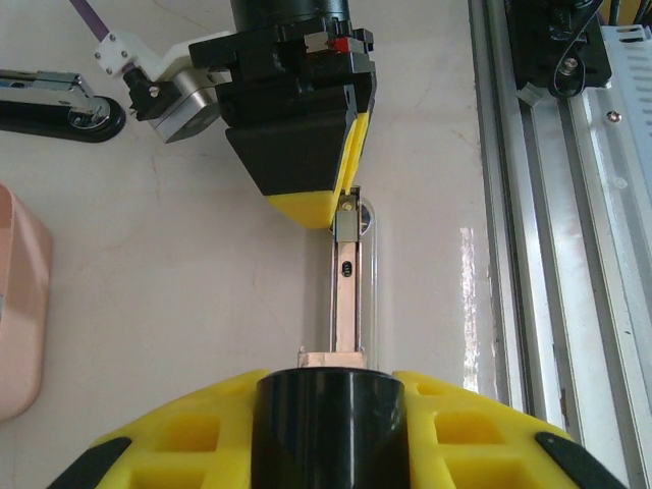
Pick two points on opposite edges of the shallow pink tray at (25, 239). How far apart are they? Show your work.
Real span ≈ 10.7 cm
Opposite edges: (25, 208), (25, 409)
Span in pixels = 409 − 208 = 201 px
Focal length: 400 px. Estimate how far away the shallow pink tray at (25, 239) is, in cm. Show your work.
Depth = focal length × real span / span in pixels = 400 × 10.7 / 201 = 21.3 cm
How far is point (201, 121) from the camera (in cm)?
22.1
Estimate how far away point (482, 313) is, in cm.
23.7
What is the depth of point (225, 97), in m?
0.177
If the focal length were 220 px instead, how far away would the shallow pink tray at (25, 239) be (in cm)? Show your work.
Depth = focal length × real span / span in pixels = 220 × 10.7 / 201 = 11.7 cm
